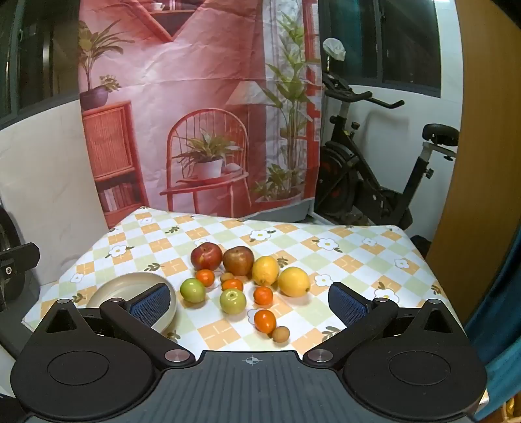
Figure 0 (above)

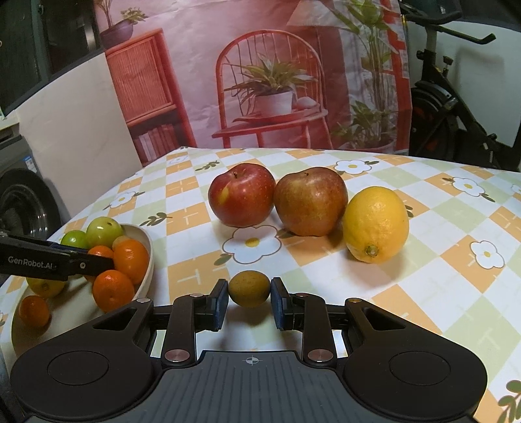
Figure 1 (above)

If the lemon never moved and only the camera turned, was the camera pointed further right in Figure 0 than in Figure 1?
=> Yes
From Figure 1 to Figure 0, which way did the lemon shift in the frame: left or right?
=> Left
